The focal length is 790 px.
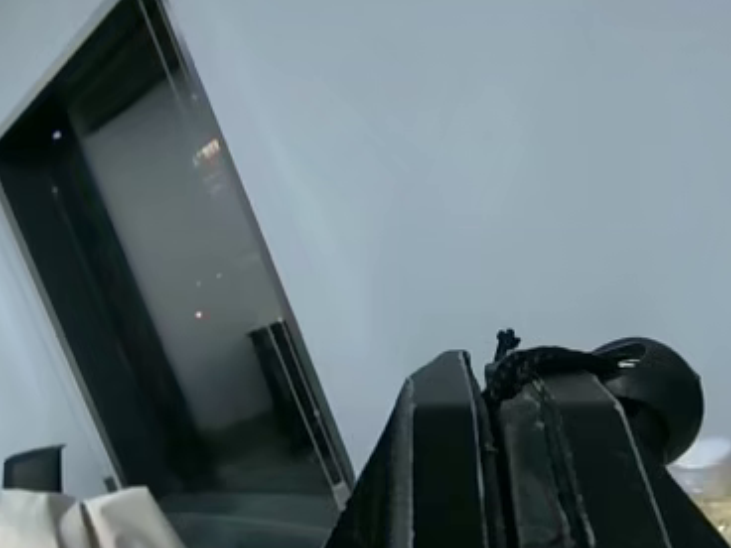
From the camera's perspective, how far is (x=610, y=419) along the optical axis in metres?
0.072

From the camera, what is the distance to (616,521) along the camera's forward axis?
62mm

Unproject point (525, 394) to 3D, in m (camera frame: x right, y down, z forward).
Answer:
(0.017, 0.013, 0.081)

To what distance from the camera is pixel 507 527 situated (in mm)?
65

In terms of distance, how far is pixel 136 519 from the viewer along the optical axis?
1.228 metres

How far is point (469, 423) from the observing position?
7.3cm

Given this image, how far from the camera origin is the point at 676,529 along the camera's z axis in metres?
0.061

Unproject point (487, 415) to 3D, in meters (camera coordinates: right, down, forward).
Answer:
(0.012, 0.014, 0.077)

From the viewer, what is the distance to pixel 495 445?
7.3 centimetres

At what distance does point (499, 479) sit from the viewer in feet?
0.226

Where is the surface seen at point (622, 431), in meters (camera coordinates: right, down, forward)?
(0.024, 0.015, 0.071)

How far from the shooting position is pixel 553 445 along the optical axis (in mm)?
70
